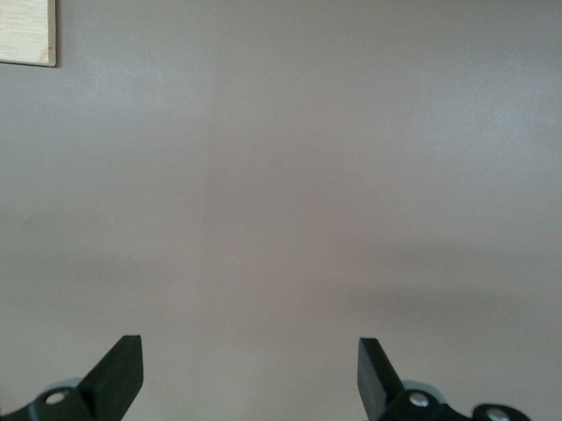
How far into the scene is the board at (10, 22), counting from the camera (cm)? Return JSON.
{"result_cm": 51.3}
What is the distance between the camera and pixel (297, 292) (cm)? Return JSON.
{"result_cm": 57.4}
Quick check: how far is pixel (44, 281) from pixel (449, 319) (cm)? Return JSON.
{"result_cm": 64.5}
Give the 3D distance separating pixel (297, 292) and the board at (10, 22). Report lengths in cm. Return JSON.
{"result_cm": 57.0}
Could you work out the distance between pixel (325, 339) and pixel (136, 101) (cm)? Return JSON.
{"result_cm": 46.4}
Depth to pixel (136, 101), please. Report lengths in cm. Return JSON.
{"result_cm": 53.0}
